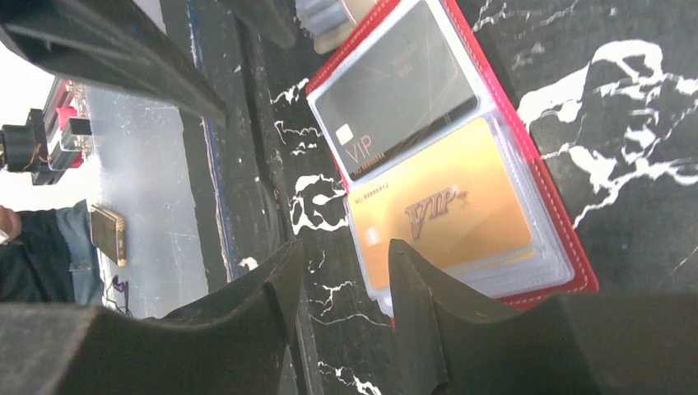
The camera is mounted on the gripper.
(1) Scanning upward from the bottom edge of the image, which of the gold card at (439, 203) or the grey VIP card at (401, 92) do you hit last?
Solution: The grey VIP card.
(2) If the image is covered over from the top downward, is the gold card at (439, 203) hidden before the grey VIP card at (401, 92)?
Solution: No.
